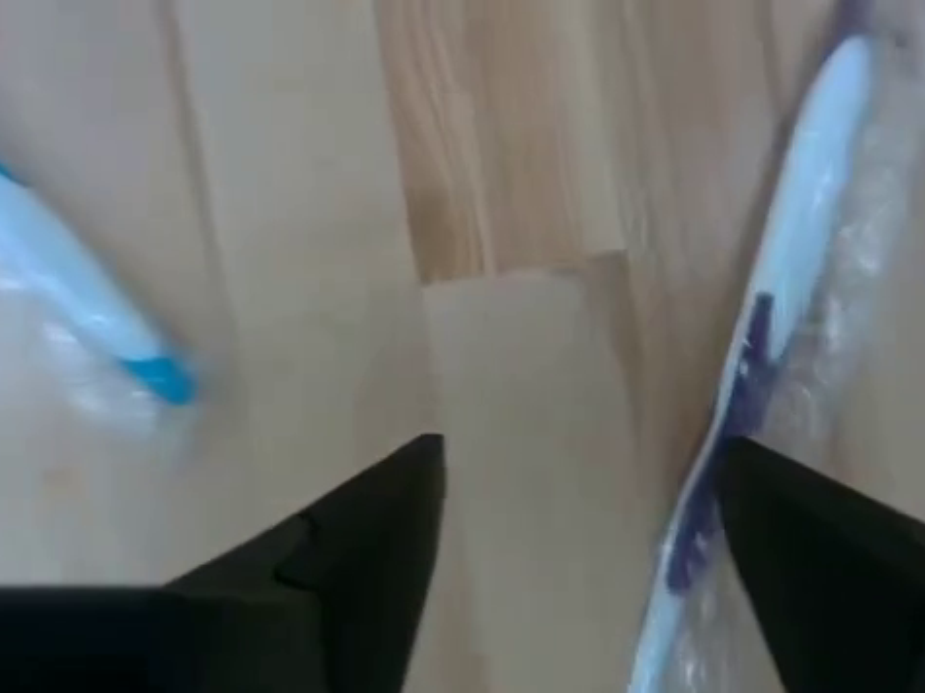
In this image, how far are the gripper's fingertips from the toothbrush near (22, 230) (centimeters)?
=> 13.0 centimeters.
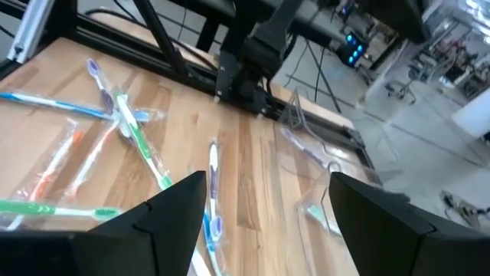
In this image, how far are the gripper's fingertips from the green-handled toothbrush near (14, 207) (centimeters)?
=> 27.4 centimeters.
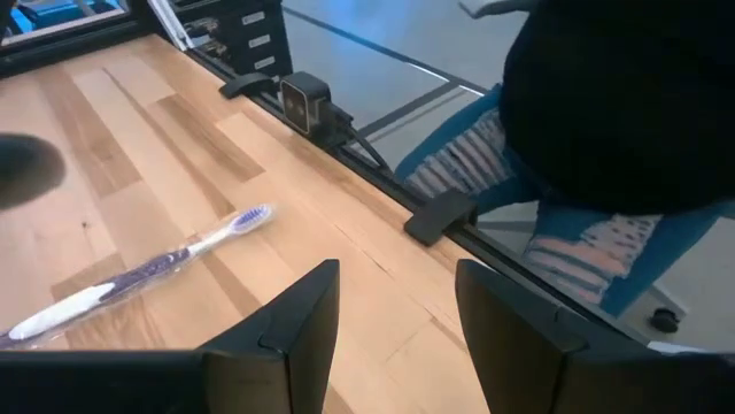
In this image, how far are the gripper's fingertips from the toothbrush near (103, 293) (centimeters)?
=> 23.9 centimeters.
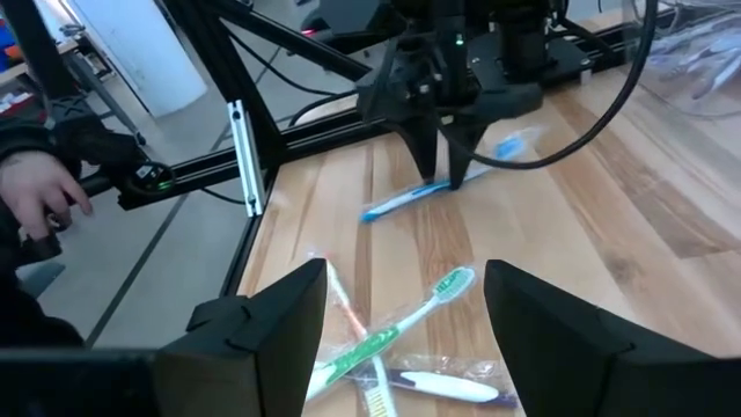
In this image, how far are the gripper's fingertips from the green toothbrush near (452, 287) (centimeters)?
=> 15.6 centimeters.
